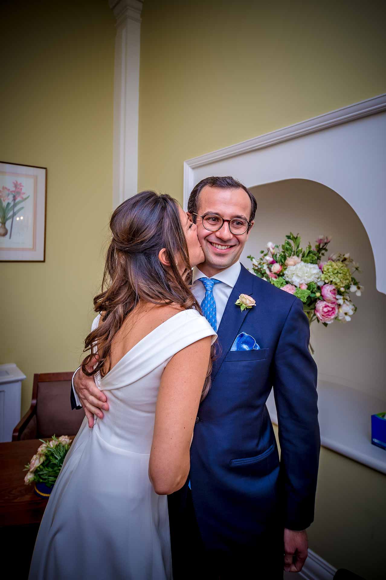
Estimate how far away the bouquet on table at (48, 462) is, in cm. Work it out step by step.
Opposite edges: (64, 435), (38, 495)
True size ≈ 29.1 cm
Size in pixels = sqrt((64 - 38)^2 + (495 - 435)^2) = 65 px
Focal length ≈ 400 px
Depth = focal length * true size / size in pixels = 400 * 29.1 / 65 = 179.1 cm
